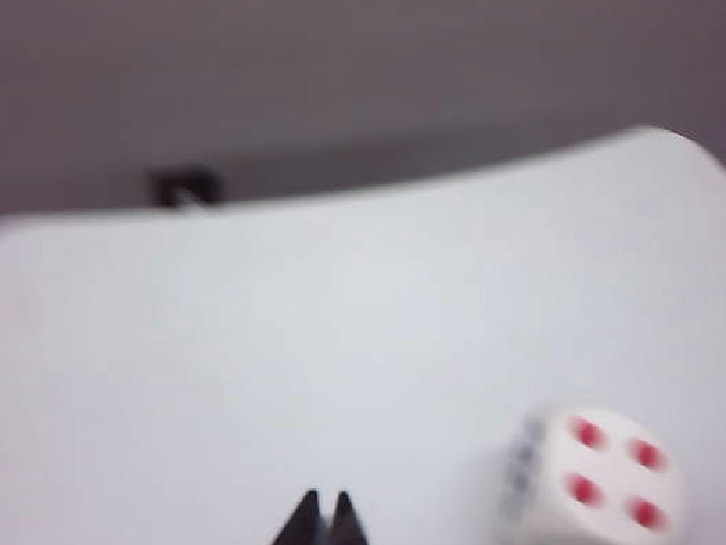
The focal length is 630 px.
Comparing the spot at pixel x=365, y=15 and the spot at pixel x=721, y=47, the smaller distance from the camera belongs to the spot at pixel x=365, y=15.
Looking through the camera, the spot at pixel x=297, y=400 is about 42.9 cm away.
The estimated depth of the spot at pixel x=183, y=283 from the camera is 47.4 cm.
